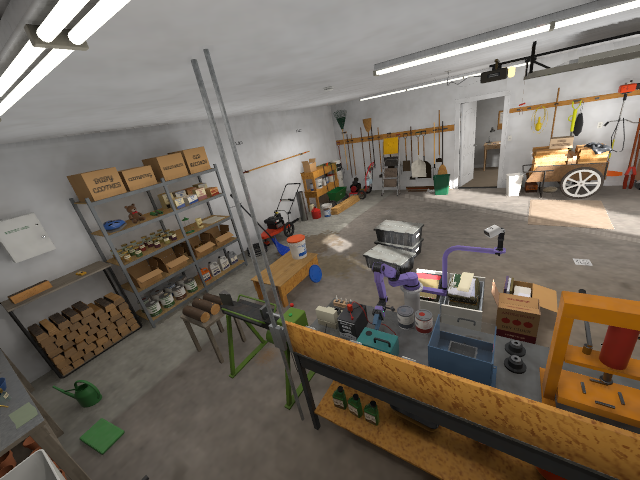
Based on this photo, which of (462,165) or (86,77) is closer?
(86,77)

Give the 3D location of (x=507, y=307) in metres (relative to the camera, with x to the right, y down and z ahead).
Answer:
(1.763, 0.635, 2.575)

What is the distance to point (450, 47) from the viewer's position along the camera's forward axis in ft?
6.699

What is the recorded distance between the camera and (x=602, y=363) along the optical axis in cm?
111.7

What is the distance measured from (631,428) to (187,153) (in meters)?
4.892

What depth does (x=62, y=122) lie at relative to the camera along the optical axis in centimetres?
230.7

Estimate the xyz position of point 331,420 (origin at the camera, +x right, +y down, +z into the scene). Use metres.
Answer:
(0.085, 1.338, 2.031)

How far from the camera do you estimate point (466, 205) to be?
603.2 cm

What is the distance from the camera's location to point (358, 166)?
846.2 centimetres

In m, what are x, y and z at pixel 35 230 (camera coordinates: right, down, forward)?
(-3.221, -0.108, 3.101)

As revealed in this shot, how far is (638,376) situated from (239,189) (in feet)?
18.396

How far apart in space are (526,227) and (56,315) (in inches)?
273.06

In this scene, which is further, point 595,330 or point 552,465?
point 595,330

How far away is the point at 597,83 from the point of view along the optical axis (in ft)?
16.934

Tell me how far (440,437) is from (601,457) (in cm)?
97.3

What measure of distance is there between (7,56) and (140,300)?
354.7 centimetres

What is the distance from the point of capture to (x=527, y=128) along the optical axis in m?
5.969

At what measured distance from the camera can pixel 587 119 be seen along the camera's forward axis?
543.0 cm

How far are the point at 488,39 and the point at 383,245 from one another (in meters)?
2.916

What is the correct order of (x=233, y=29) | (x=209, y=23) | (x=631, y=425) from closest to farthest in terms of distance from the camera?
(x=209, y=23), (x=233, y=29), (x=631, y=425)

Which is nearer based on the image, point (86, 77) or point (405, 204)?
point (86, 77)

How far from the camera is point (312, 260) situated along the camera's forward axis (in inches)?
165.05

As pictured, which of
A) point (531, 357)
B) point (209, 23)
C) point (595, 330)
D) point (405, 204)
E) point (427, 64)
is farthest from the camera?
point (405, 204)
